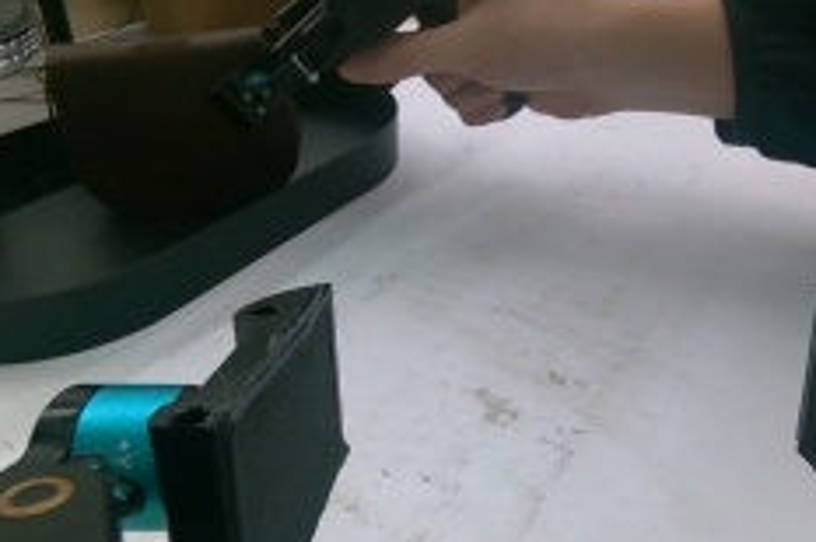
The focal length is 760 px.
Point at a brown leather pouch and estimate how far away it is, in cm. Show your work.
Location: (173, 162)
Edge pixels: (65, 136), (295, 116)
Span in the image = sqrt((295 - 65)^2 + (136 - 116)^2) = 231 px
Physical span ≈ 10.5 cm
Depth = focal length * physical span / span in the image = 760 * 10.5 / 231 = 34.5 cm
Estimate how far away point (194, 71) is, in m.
0.35
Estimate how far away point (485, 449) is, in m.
0.28
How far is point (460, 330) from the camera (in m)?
0.33
